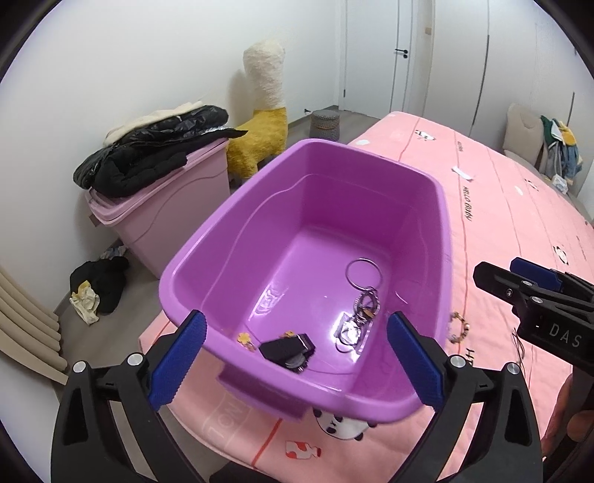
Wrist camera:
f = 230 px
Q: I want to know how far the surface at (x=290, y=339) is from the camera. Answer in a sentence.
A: The camera is 10.0 in from the surface at (x=290, y=339).
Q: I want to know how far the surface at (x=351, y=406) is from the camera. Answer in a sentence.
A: The camera is 4.7 in from the surface at (x=351, y=406).
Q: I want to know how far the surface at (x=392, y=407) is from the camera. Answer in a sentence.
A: The camera is 4.6 in from the surface at (x=392, y=407).
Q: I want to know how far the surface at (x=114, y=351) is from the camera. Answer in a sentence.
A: The camera is 27.5 in from the surface at (x=114, y=351).
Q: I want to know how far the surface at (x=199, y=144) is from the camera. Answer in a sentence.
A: The camera is 32.6 in from the surface at (x=199, y=144).
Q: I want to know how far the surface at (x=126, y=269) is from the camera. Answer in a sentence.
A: The camera is 38.9 in from the surface at (x=126, y=269).
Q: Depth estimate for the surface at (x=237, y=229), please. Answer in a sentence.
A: Its depth is about 10.4 in.
